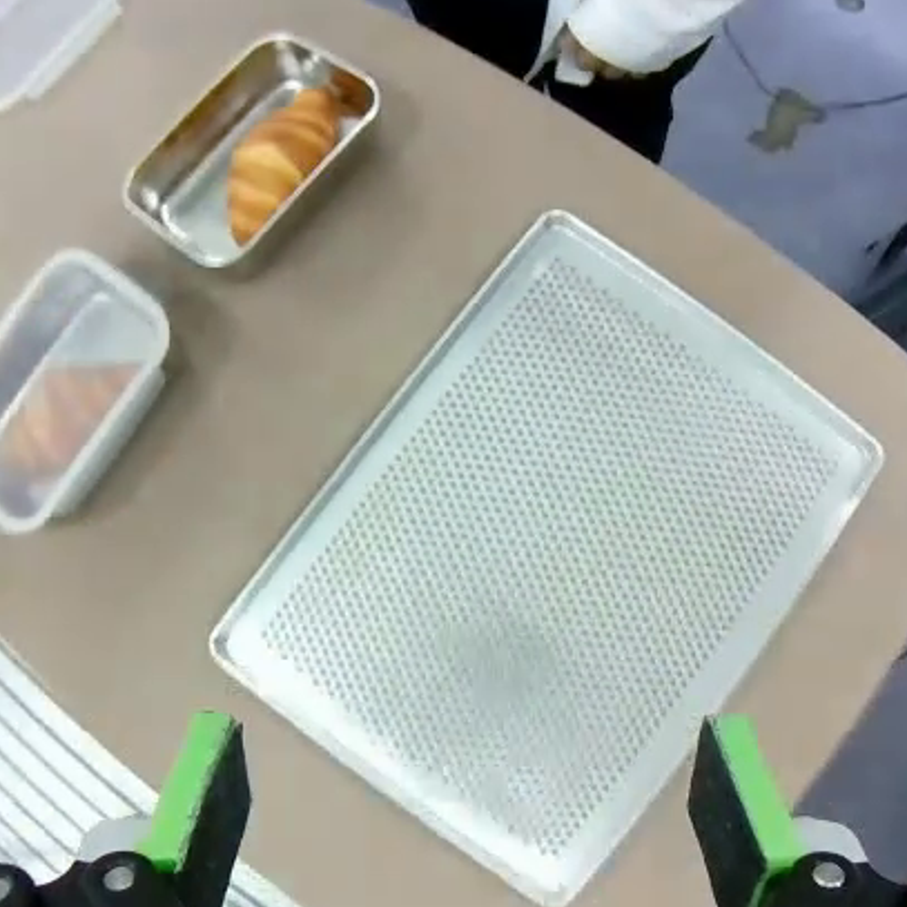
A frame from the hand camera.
distance camera to the bread at pixel x=297, y=137	55 centimetres
the perforated metal tray width	41 centimetres
the perforated metal tray observed depth	55 centimetres
